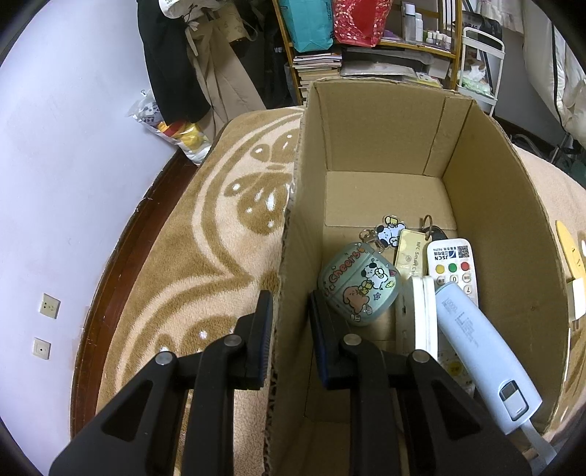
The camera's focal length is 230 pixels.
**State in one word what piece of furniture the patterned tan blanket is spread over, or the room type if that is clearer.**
Bed

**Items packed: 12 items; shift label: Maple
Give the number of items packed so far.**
12 items

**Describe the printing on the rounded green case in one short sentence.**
It has cartoon animal characters printed on it.

**I'm trying to tell which is farther from the camera, the tan fleece blanket at (205, 234) or the white remote at (454, 264). Reply in plain English.**
My answer is the tan fleece blanket.

**From the camera's viewpoint, is the spot at (215, 105) closer in than the spot at (197, 221)? Reply YES or NO.**
NO

**From this vantage point, how far off is the flat keychain card at (408, 253)? Reply in plain English.**
Estimated at 16.8 centimeters.

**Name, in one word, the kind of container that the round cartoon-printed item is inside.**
Box

**Compute the norm of the vector from the flat keychain card at (408, 253) to the glossy cartoon earbud case at (357, 282). Reply in plain English.**
Looks like 5.8 centimeters.

